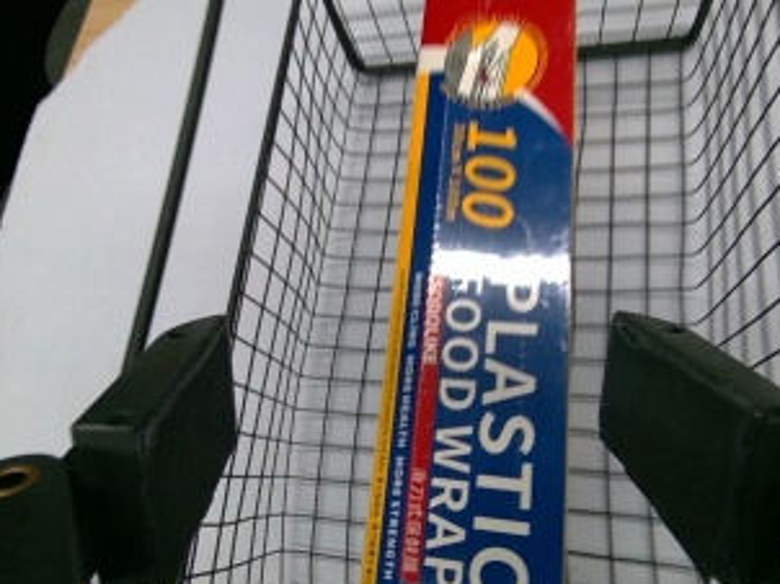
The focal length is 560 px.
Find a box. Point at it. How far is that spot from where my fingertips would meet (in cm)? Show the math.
Where the fingertips would meet: at (415, 342), depth ~ 11.2 cm
Box: at (497, 321), depth ~ 15.6 cm
Forward = object depth - fingertip depth = 15.6 - 11.2 = 4.4 cm
Right of the fingertips ~ 2.6 cm
Down from the fingertips ~ -0.3 cm
Total distance = sqrt(forward**2 + right**2 + down**2) = sqrt(4.4**2 + 2.6**2 + (-0.3)**2) = 5.1 cm
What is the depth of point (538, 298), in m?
0.155
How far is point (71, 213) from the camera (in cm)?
30.0
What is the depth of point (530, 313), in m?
0.154
